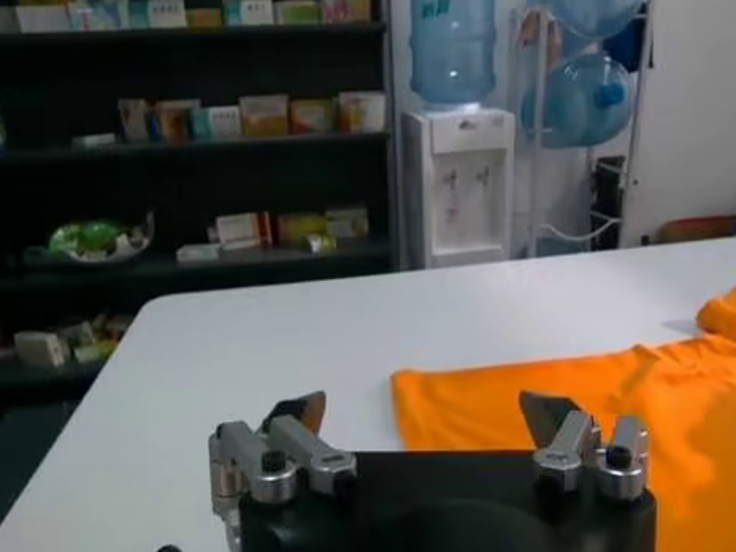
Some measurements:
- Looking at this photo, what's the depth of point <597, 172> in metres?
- 1.95 m
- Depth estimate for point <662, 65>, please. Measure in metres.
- 1.92 m
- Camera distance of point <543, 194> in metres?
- 2.05 m
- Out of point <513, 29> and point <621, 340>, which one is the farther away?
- point <513, 29>
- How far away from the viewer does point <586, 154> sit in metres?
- 2.01 m
